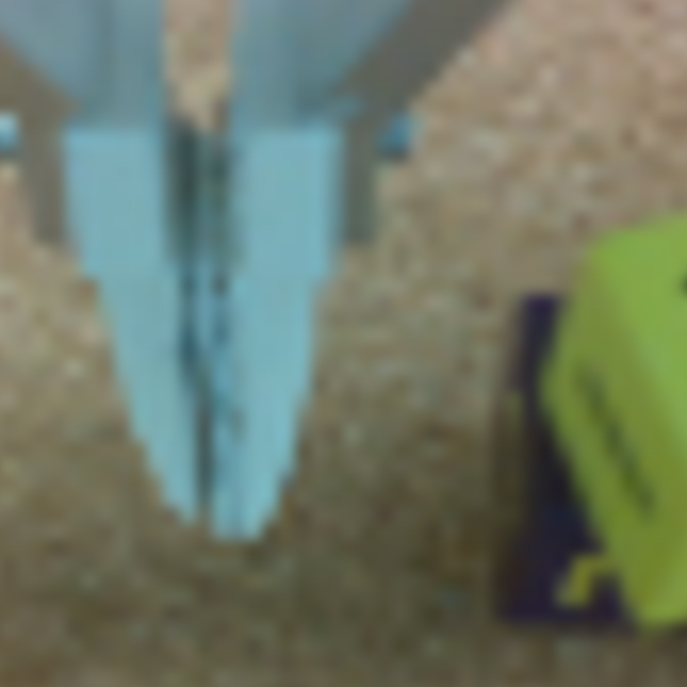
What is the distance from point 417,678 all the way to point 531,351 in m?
0.052

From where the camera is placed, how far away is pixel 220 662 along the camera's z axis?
0.830ft

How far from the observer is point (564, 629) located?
254 mm

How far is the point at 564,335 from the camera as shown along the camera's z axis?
0.218 metres

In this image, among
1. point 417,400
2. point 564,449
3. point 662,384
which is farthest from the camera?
point 417,400

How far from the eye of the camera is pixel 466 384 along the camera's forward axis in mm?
276

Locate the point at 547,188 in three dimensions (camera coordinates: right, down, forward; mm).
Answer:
(34, -26, 292)

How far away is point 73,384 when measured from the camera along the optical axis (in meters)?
0.274

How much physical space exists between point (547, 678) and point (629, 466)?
60 millimetres

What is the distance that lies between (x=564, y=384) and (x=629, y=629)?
0.050m

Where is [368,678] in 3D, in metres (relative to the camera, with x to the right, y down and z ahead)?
(0.004, 0.050, 0.253)

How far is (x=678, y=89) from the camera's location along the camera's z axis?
0.994 feet

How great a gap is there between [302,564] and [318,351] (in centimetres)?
3.7

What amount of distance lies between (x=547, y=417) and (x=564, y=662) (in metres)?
0.045

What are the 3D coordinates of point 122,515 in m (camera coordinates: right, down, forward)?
(-0.034, 0.027, 0.263)

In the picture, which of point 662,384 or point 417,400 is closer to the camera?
point 662,384

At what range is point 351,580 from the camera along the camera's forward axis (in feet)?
0.853

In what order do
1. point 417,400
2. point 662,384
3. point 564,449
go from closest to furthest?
point 662,384 → point 564,449 → point 417,400

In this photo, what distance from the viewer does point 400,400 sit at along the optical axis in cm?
27.4

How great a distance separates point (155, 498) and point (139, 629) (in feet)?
0.070

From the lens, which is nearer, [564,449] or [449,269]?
[564,449]

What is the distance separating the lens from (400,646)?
10.05 inches
